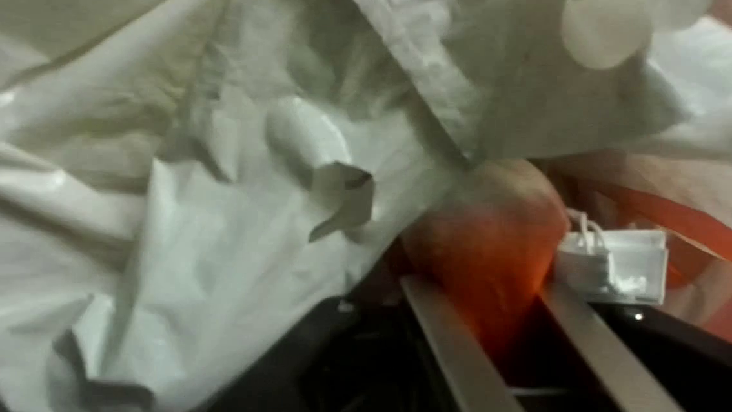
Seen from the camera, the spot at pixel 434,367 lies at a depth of 9.4 cm.
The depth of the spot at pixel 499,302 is 11.8 cm.
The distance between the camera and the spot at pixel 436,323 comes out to 10.6 cm.
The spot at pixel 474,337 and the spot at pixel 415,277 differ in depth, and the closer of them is the spot at pixel 474,337.
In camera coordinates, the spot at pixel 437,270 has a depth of 12.4 cm.
